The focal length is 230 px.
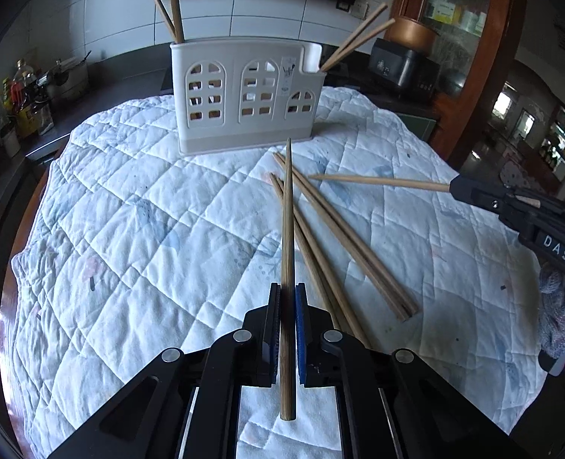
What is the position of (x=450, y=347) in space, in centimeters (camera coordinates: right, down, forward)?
(14.9, 10.6, 14.7)

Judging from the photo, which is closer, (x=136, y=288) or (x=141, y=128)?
(x=136, y=288)

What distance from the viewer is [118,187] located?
0.221 metres

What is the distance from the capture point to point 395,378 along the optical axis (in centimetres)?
5.9

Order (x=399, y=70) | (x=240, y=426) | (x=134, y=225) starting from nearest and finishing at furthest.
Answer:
(x=240, y=426) → (x=134, y=225) → (x=399, y=70)

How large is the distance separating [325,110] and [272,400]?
0.467 metres

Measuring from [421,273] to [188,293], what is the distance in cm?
21.1

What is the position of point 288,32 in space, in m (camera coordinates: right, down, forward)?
(0.019, -0.912, 0.787)

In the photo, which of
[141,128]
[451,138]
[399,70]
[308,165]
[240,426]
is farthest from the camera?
[451,138]

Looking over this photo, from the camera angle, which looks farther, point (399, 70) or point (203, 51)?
point (399, 70)

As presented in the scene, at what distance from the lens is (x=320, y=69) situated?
0.246 meters

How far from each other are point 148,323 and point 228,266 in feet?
0.260

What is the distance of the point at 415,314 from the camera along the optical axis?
0.168m

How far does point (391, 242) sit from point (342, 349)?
0.569 ft

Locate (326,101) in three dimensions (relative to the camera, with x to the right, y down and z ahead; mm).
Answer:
(95, -285, 455)

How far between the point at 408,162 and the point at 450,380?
33.0 cm

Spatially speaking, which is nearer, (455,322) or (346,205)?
(455,322)

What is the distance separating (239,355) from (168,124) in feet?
1.222

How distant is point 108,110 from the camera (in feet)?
1.193

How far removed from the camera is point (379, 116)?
455 mm

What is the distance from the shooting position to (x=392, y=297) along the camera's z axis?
0.172 meters

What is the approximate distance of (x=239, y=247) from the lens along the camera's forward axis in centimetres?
19.2

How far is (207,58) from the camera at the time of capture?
182mm
